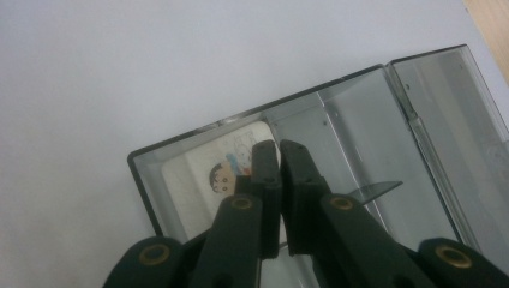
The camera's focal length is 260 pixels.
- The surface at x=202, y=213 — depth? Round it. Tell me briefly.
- Estimated at 4 in.
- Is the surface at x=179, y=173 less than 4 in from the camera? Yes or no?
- No.
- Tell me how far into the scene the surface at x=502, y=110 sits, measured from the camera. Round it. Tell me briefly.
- Estimated at 8 in.
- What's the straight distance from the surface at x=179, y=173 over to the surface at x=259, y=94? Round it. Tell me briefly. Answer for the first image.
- Looks like 3 in.
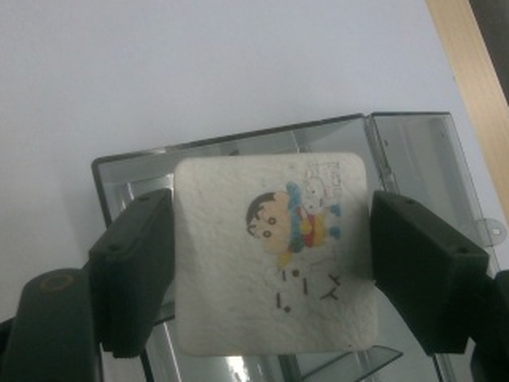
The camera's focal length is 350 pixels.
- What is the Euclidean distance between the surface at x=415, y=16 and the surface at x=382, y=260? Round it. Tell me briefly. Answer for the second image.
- Just about 10 in.
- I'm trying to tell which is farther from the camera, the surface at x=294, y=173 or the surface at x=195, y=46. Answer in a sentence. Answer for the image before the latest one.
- The surface at x=195, y=46 is deeper.
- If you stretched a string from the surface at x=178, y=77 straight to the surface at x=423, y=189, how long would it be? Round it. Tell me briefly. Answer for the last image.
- Just about 7 in.
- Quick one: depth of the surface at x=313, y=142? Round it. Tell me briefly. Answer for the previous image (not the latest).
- Close to 6 in.
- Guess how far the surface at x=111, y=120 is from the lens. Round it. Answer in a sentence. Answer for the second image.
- The depth is 6 in.
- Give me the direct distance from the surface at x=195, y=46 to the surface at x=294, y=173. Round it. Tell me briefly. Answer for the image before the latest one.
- approx 4 in
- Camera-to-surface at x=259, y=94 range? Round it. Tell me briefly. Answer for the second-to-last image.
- About 6 in from the camera.
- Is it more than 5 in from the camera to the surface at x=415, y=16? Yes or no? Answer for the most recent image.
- Yes.
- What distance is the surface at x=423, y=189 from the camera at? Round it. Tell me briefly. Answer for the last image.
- 9 in from the camera.
